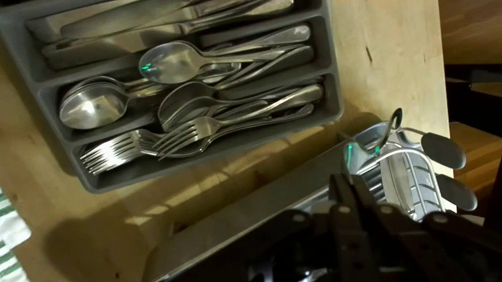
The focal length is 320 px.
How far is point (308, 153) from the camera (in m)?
0.450
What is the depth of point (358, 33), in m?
0.406
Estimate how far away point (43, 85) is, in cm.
30.9
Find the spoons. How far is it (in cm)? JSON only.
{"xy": [93, 105], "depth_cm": 33.1}
